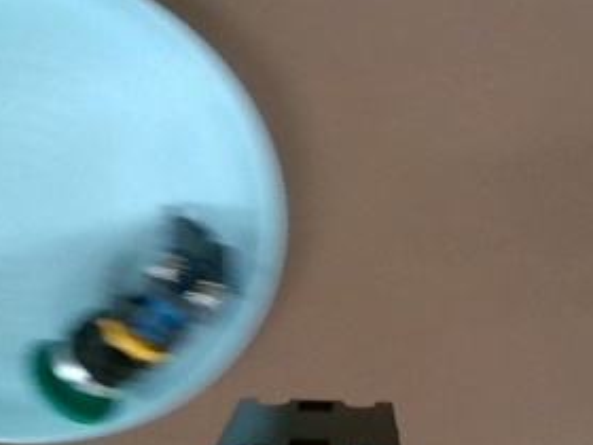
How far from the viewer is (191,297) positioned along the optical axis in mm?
301

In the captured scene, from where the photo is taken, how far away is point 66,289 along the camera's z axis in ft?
1.06

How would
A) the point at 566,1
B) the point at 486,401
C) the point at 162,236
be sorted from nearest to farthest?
the point at 566,1, the point at 162,236, the point at 486,401

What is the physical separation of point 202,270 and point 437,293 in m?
0.10

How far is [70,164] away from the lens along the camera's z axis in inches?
11.99

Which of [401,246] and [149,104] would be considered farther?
[401,246]

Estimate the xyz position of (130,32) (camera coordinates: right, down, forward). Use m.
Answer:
(-0.056, -0.064, 0.282)

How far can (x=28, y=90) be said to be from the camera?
0.29m

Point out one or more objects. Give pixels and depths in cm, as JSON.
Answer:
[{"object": "green switch", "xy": [138, 323], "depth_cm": 30.0}]

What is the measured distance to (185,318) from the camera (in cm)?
30.3

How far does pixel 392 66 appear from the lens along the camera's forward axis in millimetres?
296

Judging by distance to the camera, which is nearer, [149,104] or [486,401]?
[149,104]

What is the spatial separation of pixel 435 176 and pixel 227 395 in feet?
0.42

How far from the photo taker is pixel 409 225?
32.2 centimetres

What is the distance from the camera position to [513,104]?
0.30 m

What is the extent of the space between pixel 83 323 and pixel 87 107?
8.0cm

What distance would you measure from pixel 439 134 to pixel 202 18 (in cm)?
9.7

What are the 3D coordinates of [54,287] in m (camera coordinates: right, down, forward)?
(-0.093, 0.025, 0.325)
